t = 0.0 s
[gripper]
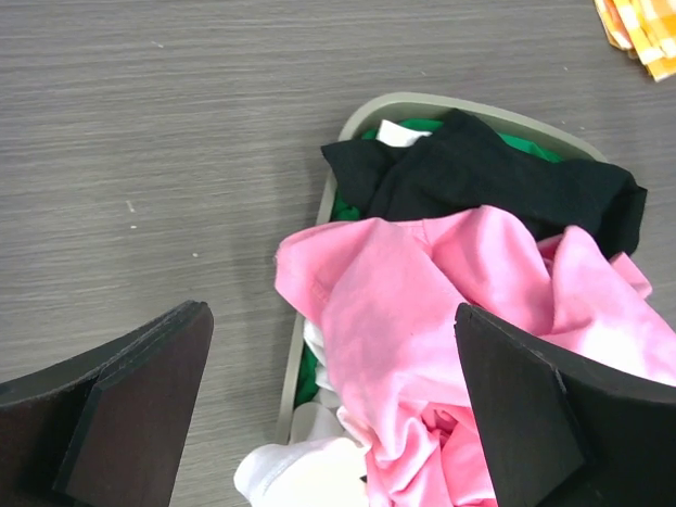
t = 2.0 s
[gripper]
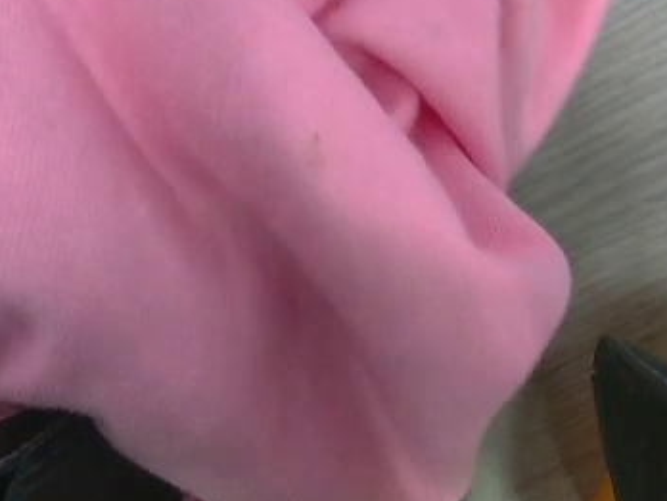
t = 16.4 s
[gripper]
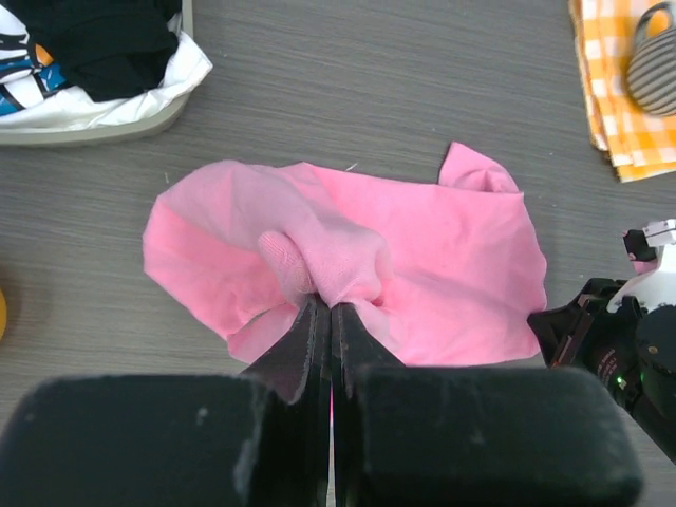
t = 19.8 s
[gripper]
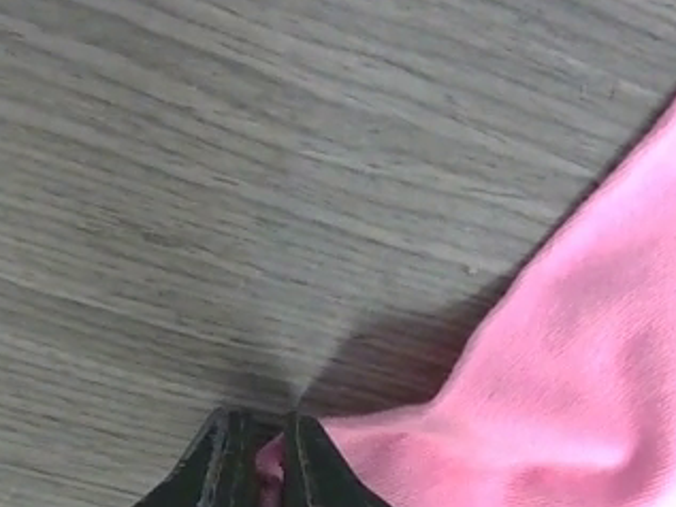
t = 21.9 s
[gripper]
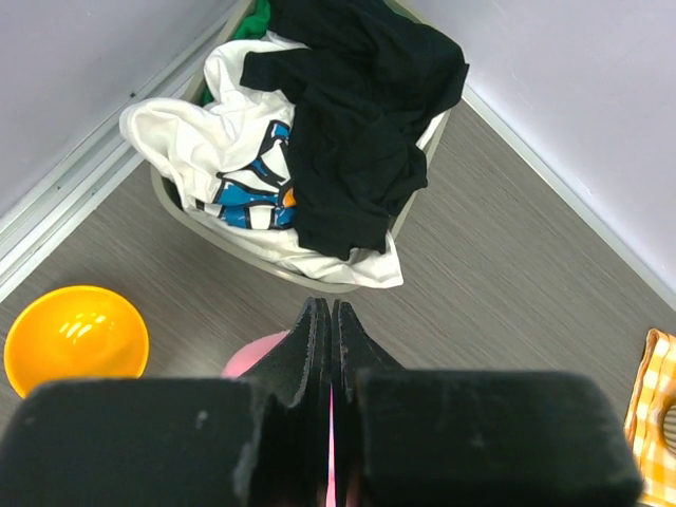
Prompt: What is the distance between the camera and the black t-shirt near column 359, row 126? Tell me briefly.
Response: About 17.1 inches.

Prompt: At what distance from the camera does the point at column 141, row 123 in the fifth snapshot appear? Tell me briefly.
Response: 13.3 inches, roughly.

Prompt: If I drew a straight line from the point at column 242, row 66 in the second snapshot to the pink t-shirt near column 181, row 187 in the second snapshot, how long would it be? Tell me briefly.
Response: Roughly 0.8 inches.

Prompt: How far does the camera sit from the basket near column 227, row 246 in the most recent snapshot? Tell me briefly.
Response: I'd estimate 15.8 inches.

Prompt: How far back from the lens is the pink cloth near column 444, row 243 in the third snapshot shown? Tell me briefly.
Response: About 17.7 inches from the camera.

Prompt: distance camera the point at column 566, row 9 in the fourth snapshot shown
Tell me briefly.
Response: 5.8 inches, roughly.

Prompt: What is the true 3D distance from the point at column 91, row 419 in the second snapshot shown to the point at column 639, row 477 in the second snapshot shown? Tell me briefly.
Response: Just about 3.3 inches.

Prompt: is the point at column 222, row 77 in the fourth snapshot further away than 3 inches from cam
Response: Yes.

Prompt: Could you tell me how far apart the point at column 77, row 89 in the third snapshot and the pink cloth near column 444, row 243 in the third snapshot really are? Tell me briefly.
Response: Somewhere around 14.8 inches.

